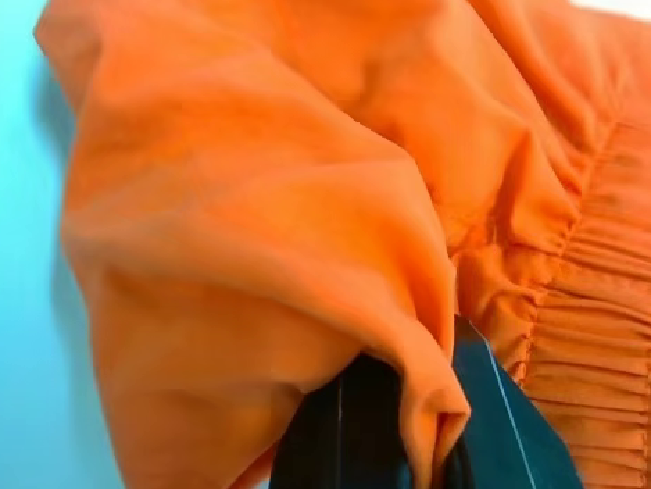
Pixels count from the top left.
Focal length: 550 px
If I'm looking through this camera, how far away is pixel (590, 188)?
The depth of pixel (590, 188) is 10.3 cm.

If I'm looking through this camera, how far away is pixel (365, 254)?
The depth of pixel (365, 254) is 6.8 cm.

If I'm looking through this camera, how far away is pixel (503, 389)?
The depth of pixel (503, 389) is 6.4 cm.

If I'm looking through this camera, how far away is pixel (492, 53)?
The depth of pixel (492, 53) is 10.8 cm.

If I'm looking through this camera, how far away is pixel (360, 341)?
The depth of pixel (360, 341) is 6.2 cm.

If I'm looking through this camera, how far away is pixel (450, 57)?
The depth of pixel (450, 57) is 10.1 cm.

